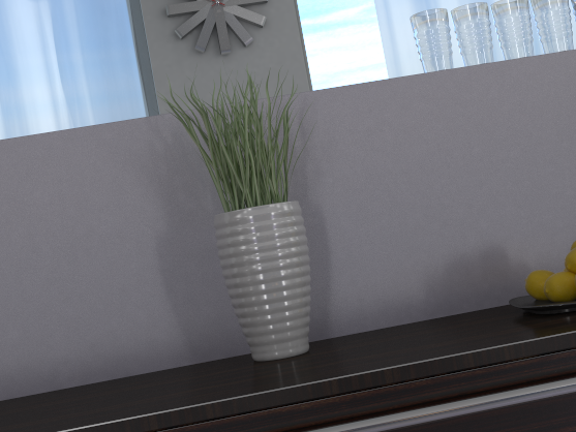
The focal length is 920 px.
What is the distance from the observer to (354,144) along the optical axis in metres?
1.67

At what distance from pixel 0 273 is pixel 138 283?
0.78ft

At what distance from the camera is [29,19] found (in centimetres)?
451

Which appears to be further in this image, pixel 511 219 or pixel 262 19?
pixel 262 19

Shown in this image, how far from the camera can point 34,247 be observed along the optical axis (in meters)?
1.59

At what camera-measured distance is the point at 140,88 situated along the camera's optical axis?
4569mm

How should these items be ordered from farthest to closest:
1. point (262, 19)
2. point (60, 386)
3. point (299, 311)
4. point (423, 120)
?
point (262, 19), point (423, 120), point (60, 386), point (299, 311)

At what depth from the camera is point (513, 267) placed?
1.69 metres

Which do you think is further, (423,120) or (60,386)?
(423,120)

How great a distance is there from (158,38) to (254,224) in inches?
128

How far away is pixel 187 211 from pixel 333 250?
271 mm

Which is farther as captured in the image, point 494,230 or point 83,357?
point 494,230

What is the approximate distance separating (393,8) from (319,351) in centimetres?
358

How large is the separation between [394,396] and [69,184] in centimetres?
73

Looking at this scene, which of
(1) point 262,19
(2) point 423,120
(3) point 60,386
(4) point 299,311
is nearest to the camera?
(4) point 299,311

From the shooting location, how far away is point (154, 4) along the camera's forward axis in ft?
14.8

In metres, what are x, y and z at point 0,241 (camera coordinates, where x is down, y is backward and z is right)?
(0.04, -1.58, -0.50)

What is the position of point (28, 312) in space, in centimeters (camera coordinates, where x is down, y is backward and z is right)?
(17, -158, -45)

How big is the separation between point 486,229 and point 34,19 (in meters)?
3.39

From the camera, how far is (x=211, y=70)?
4.54 metres

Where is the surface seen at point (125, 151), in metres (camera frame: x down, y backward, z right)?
(-0.11, -1.62, -0.29)

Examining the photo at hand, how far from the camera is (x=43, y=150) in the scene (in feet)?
5.26

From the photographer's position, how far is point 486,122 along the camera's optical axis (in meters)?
1.70
